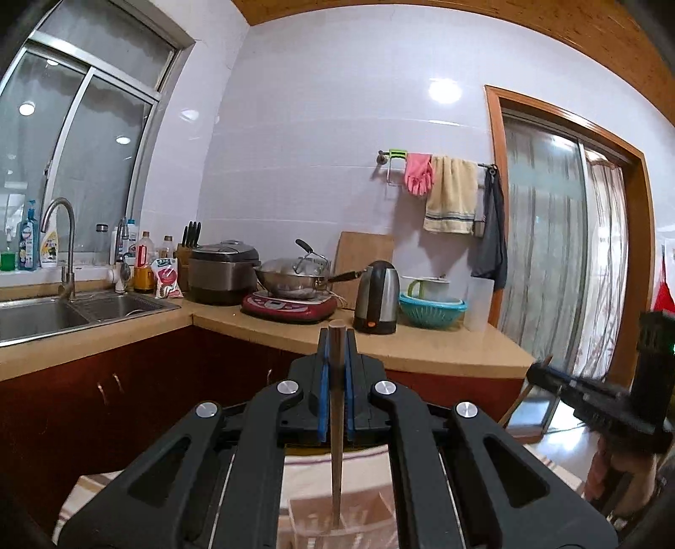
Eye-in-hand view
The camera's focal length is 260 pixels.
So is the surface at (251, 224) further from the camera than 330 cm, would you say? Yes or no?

no

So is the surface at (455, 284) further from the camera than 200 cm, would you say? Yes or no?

no

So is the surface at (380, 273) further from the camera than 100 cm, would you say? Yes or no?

no

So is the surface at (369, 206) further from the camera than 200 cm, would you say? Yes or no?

no

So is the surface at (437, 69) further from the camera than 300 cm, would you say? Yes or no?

no

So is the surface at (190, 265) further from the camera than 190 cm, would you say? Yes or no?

no

